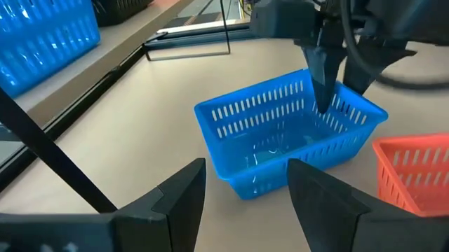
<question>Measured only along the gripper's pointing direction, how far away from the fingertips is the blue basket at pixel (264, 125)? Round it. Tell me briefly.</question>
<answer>17 cm or so.</answer>
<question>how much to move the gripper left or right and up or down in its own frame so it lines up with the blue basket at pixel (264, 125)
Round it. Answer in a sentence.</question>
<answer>Move the gripper 4 cm right and 4 cm down.</answer>
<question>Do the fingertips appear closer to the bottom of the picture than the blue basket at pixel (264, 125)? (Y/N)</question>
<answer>Y.</answer>
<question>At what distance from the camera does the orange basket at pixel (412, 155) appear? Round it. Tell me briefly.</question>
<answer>Somewhere near 17 cm.</answer>
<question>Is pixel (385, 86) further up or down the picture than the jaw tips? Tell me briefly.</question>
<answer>Pixel (385, 86) is further up in the picture.</answer>
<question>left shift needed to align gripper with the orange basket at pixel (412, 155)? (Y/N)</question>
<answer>N</answer>
